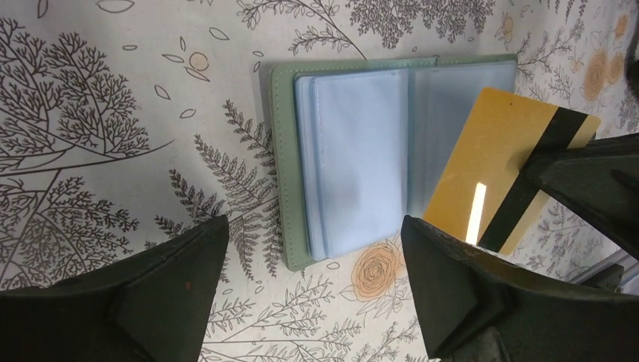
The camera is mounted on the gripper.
With the spot at (x=613, y=161) as zero, what's the depth of the spot at (x=567, y=99)? Use cm. Round it. Answer in a sentence. I'd say 15 centimeters.
Is the camera closer to the spot at (x=121, y=86) than to the spot at (x=531, y=79)? True or false? True.
Measure the straight-line distance from the spot at (x=566, y=95) to the spot at (x=460, y=227). Use cm. Round it. Tell me briefly. 20 centimeters or so.
I'd like to know the distance between the spot at (x=567, y=99) and the spot at (x=123, y=173). Use cm. Round it. Tell me briefly. Somewhere around 35 centimeters.
Depth order question: does the spot at (x=460, y=227) come after the spot at (x=123, y=173) going away from the camera? True or false? True.
